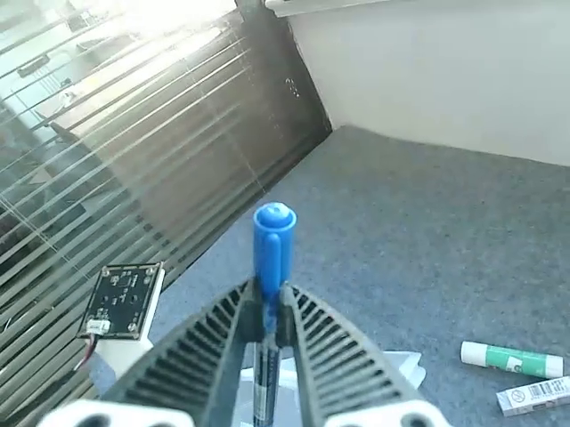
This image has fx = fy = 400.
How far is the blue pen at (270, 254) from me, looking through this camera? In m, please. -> 0.113 metres
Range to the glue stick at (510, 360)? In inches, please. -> 14.0 inches
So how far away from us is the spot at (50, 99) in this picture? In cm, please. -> 55.6 centimetres
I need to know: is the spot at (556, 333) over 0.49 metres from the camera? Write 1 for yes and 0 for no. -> 0
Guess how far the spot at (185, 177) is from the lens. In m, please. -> 0.699 metres
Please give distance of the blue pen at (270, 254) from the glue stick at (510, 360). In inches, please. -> 13.2 inches
